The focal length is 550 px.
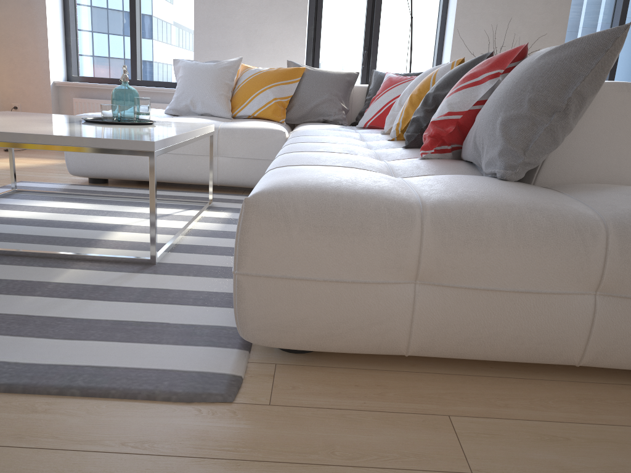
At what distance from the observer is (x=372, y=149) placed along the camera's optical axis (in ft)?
8.22

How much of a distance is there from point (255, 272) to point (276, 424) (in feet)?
1.07

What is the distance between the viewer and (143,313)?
1518mm

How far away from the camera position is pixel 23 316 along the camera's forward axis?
1453mm

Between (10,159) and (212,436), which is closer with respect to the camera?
(212,436)

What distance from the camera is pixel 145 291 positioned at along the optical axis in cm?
169

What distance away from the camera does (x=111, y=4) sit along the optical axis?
524 cm

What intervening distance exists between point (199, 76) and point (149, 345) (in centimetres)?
290

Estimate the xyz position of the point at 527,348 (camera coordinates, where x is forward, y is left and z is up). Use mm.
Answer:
(1278, -495, -263)

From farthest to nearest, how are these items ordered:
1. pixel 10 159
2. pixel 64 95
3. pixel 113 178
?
pixel 64 95 > pixel 113 178 > pixel 10 159

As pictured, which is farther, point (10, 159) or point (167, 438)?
point (10, 159)

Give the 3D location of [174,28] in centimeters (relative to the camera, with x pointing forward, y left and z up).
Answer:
(529, 136, 201)

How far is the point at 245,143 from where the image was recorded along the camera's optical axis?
3.28m

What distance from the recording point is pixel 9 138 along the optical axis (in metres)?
1.83

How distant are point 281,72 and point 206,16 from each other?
144 centimetres

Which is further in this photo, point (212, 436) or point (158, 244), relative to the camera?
point (158, 244)

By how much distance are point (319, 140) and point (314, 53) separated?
3.09 meters

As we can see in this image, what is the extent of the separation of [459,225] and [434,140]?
785mm

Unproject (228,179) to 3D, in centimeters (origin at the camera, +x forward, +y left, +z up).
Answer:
(334, 53, 35)

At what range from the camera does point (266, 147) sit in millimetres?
3282

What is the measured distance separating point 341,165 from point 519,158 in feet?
1.69

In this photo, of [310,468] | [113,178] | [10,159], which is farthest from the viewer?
[113,178]

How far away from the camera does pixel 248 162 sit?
3.30 meters
